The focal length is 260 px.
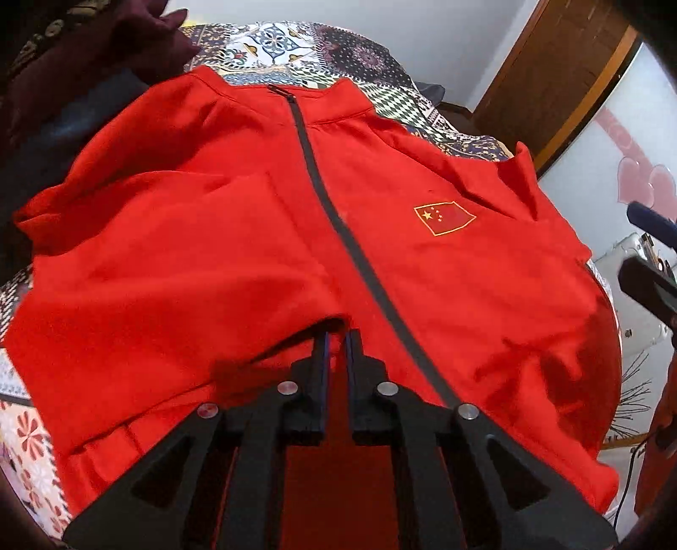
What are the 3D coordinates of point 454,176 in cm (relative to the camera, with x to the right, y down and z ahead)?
(13.5, -11.3, 26.8)

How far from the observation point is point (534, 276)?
0.575 ft

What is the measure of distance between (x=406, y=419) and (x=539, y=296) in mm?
176

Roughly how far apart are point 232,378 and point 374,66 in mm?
661

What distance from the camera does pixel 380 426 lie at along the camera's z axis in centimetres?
6.6

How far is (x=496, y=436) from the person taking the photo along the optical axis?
50mm

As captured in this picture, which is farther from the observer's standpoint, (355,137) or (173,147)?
(355,137)

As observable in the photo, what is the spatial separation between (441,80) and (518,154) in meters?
1.788

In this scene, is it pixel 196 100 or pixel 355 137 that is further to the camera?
pixel 355 137

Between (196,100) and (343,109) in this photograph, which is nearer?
(196,100)

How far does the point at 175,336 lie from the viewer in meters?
0.108

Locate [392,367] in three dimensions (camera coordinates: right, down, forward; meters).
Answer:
(0.031, 0.055, 0.140)

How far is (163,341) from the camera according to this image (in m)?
0.106

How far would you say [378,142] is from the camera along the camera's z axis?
27.9 cm

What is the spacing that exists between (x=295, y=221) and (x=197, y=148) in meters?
0.116

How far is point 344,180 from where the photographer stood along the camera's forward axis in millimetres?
228

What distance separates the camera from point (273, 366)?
11.9 cm

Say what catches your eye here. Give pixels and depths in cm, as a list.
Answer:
- dark zipper (339, 220): 20.1 cm
- flag emblem (444, 217): 23.3 cm
